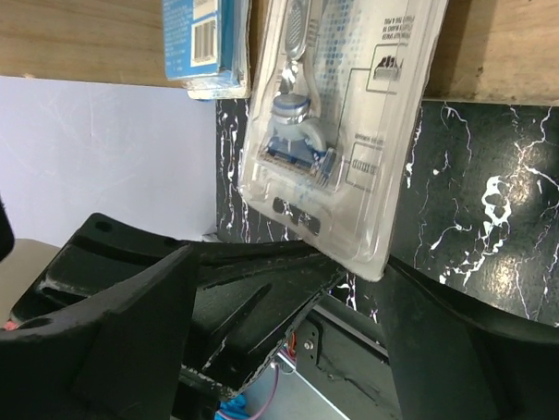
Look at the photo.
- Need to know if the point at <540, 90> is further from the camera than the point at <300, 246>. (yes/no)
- no
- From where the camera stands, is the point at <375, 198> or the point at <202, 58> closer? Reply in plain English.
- Between the point at <375, 198> and the point at <202, 58>, the lens is nearest to the point at <375, 198>.
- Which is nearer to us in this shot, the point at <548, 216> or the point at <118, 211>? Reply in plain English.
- Comparing the point at <548, 216> and the point at <118, 211>, the smaller distance from the camera belongs to the point at <548, 216>.
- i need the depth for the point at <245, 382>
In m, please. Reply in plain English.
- The distance between the lens and the point at <245, 382> is 0.165 meters.
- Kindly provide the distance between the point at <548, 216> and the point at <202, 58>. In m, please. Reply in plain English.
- The vector from the point at <548, 216> to the point at <202, 58> has a length of 0.284 meters.
